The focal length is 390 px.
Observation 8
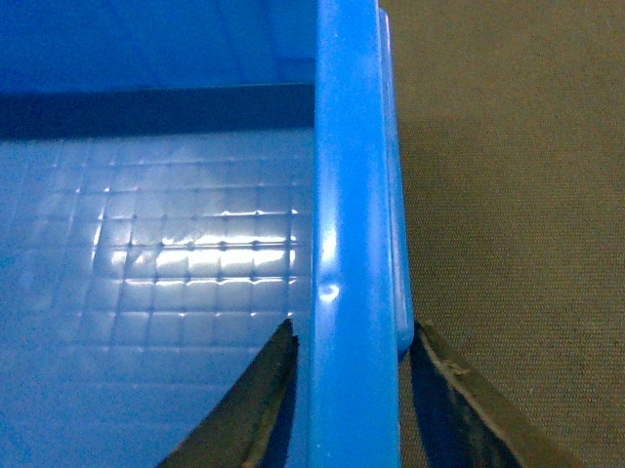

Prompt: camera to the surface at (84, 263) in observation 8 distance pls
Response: around 25.1 cm

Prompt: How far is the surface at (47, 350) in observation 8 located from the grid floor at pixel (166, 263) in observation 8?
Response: around 8.4 cm

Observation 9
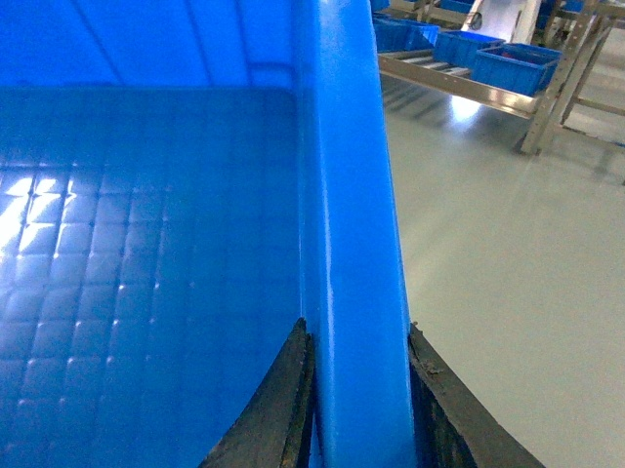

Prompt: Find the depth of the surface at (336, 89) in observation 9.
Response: around 9.1 cm

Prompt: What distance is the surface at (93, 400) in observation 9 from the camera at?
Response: around 20.5 cm

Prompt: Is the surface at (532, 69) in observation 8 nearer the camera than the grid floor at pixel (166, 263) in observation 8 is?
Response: nope

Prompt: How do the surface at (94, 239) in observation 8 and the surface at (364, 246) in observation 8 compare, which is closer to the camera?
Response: the surface at (364, 246) in observation 8

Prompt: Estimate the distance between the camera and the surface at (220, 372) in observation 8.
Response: around 21.7 cm

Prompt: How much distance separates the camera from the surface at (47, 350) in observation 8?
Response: around 23.1 cm

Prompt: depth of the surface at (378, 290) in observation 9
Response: around 7.7 cm

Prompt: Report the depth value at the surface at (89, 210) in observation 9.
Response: around 24.5 cm

